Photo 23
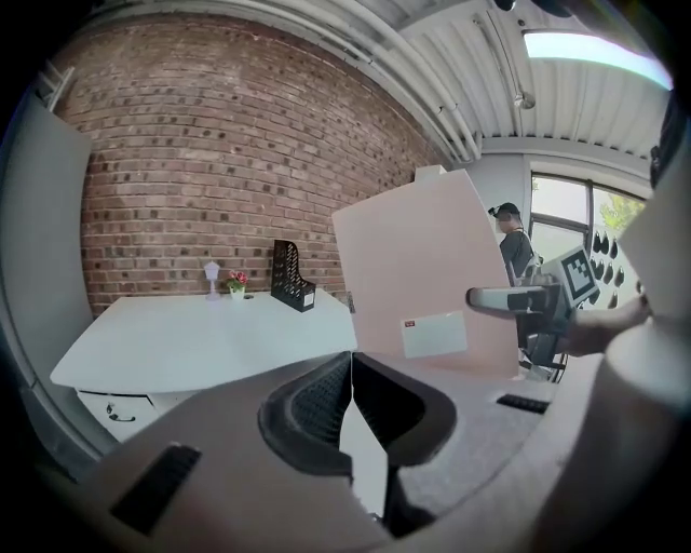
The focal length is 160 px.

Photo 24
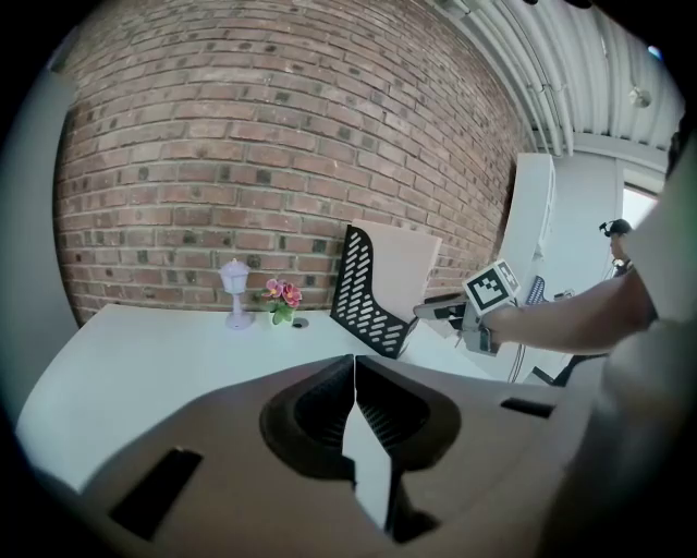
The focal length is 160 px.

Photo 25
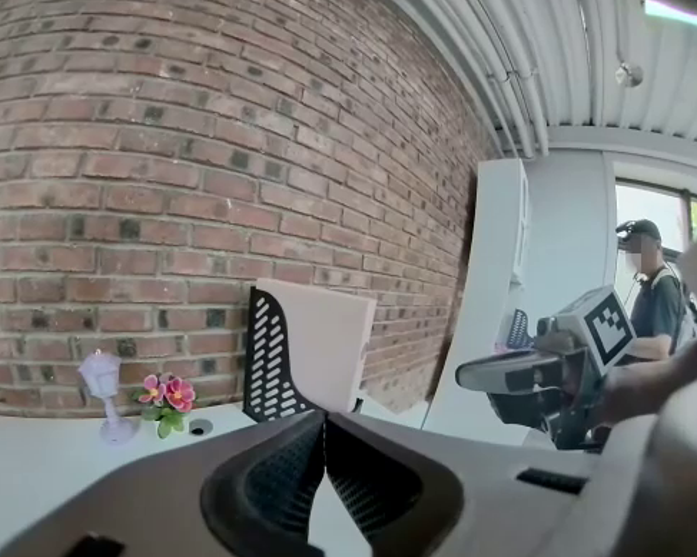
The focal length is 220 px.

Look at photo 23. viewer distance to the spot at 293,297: 76 centimeters
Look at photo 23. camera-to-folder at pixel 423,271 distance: 21 centimeters
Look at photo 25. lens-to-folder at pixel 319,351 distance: 35 centimeters
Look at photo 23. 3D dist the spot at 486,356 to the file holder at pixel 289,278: 80 centimeters
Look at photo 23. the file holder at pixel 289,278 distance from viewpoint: 80 centimeters
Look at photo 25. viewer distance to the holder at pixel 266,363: 39 centimeters
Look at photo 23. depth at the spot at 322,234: 104 centimeters
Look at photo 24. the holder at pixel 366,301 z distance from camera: 45 centimeters
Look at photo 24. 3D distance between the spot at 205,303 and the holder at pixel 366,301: 49 centimeters
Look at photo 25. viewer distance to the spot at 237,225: 42 centimeters
